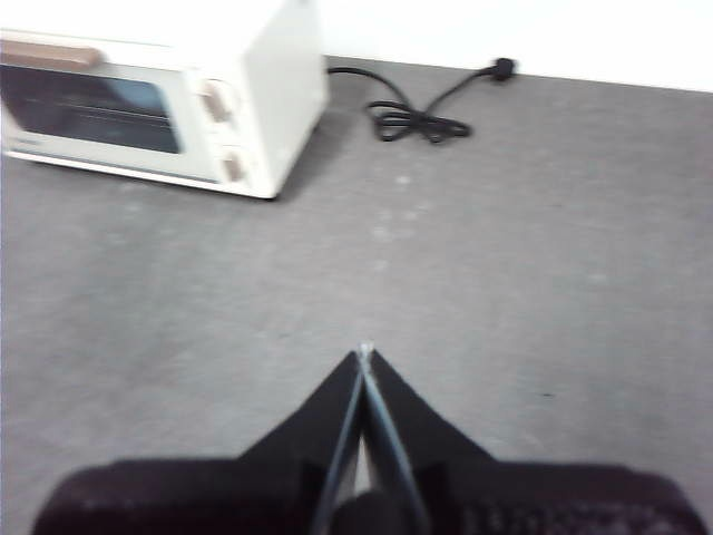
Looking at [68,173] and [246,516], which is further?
[68,173]

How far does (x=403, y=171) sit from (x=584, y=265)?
0.798ft

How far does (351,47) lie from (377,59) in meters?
0.045

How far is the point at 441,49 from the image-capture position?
77.5 centimetres

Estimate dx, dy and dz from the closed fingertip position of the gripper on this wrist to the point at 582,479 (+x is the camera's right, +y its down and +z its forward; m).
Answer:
(0.023, -0.006, -0.067)

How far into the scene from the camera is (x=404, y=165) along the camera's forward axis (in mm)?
646

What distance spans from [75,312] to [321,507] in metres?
0.523

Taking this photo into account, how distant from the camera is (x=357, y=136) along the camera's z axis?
68.5cm

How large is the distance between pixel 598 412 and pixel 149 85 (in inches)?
20.06

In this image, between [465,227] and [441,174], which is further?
[441,174]

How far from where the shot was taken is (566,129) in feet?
2.238

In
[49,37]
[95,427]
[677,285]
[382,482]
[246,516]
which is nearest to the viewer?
[246,516]

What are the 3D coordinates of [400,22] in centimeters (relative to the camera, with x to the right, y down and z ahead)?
(5.3, -36.6, 75.8)

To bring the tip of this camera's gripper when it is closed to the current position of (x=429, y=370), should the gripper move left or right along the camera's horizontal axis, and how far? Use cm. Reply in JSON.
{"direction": "right", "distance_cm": 5.8}

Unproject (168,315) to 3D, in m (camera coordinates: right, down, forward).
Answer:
(-0.197, 0.050, 0.505)

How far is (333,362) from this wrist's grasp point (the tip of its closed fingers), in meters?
0.353

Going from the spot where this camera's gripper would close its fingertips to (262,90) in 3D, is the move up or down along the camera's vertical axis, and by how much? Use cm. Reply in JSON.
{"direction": "up", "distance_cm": 20.0}

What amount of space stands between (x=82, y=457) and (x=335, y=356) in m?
0.226

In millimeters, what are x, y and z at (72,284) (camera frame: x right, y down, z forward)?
(-308, 20, 532)

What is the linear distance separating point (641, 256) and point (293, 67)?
0.427m

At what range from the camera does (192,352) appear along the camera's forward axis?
1.571 ft

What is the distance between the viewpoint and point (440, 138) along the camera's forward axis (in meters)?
0.666

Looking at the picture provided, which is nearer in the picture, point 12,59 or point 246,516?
point 246,516

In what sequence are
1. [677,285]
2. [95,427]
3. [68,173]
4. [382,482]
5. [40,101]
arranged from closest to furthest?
1. [382,482]
2. [95,427]
3. [677,285]
4. [40,101]
5. [68,173]

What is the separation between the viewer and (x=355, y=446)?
0.376 ft

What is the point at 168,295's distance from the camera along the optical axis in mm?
521

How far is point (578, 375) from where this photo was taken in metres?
0.454
